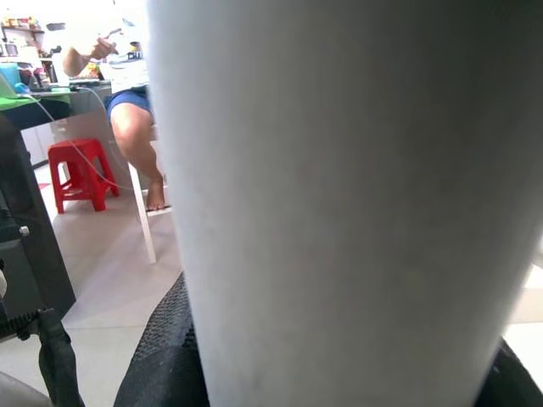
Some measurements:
> Depth to pixel <206, 253>, please. Use cm.
6.1 cm, roughly.
> How far is the leg at <340, 204> from where the picture was taken, in cm?
Roughly 5.1 cm.
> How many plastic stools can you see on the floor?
One.
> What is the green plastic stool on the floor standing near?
The plastic stool is red, not green, and it stands near a person's bare leg.
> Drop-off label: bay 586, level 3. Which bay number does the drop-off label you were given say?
The label says bay 586.
> For this image, determine the depth of pixel <221, 328>. Use cm.
About 6.3 cm.
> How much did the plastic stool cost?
I can't tell from the photo.
